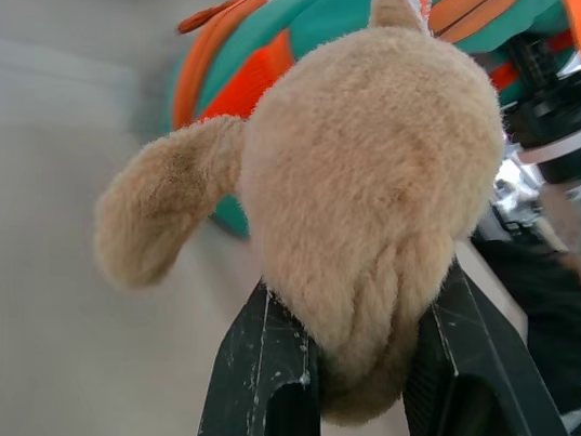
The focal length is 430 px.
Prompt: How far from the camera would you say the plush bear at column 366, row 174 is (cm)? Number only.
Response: 6.1

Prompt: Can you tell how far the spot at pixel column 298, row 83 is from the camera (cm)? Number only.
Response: 6.9

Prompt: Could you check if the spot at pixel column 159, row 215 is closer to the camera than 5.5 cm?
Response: No

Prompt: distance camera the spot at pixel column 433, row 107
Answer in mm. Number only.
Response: 64

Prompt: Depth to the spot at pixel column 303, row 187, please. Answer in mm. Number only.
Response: 63

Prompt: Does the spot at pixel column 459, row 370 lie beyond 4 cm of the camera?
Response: Yes

